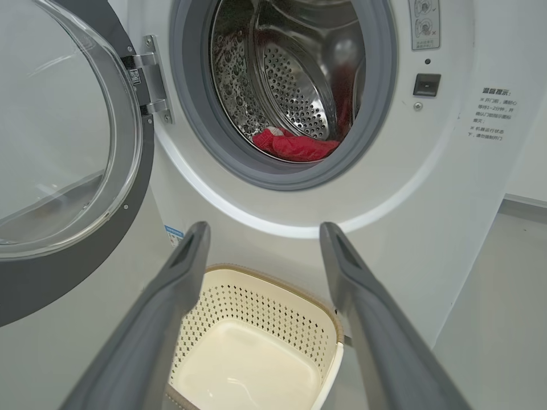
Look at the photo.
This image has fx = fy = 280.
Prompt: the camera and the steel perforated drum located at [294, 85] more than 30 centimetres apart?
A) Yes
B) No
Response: A

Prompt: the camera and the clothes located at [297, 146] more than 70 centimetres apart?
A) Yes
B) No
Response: B

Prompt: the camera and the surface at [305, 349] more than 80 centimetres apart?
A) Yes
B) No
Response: B

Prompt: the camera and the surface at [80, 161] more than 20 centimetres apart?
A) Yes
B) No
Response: A

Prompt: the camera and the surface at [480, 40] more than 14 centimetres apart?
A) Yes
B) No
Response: A

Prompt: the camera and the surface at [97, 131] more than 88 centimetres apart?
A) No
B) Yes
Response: A

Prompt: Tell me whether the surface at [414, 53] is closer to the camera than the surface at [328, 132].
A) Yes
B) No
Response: A

